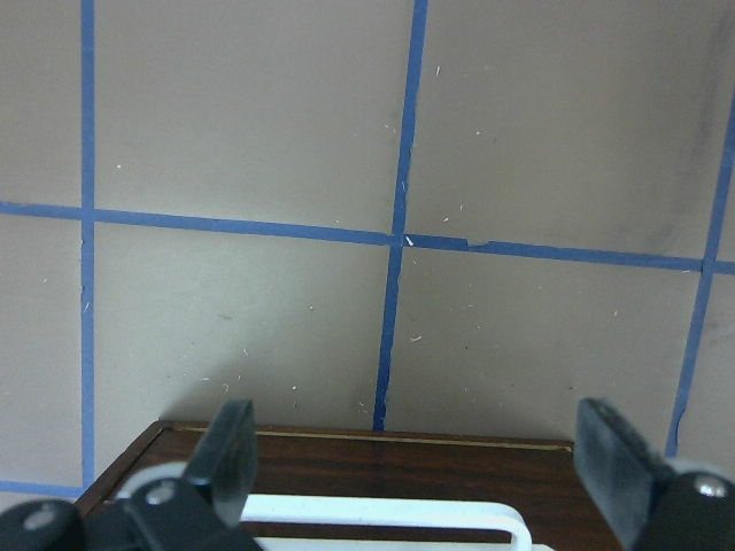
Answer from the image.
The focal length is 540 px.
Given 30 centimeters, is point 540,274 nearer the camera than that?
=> no
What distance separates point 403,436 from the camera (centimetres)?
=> 43.1
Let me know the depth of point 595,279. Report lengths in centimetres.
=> 41.8
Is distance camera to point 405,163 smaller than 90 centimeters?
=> yes
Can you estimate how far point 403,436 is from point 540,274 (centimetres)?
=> 16.8
